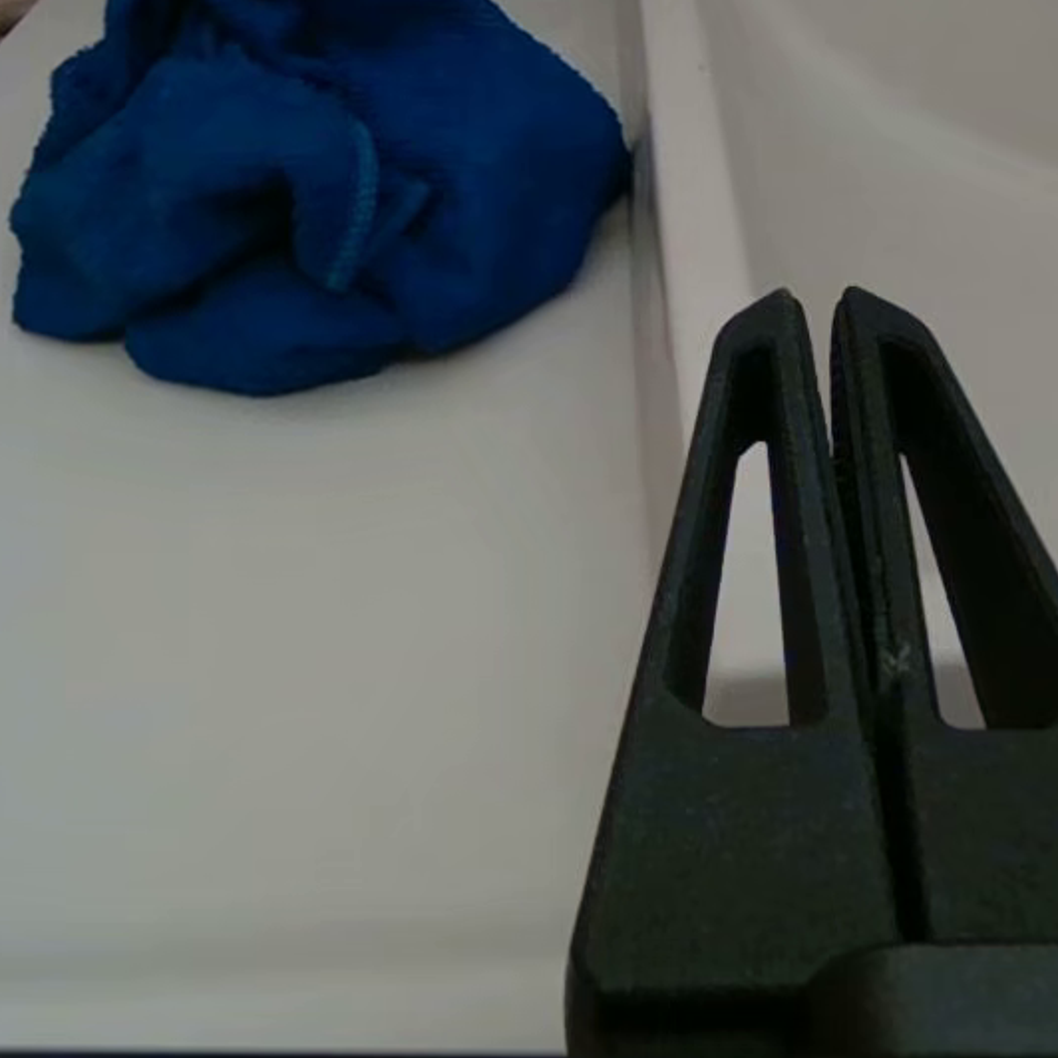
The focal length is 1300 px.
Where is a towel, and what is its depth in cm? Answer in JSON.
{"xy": [305, 148], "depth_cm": 26.2}
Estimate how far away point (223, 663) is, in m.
0.242
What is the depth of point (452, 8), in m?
0.317
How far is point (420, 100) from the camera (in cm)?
30.7
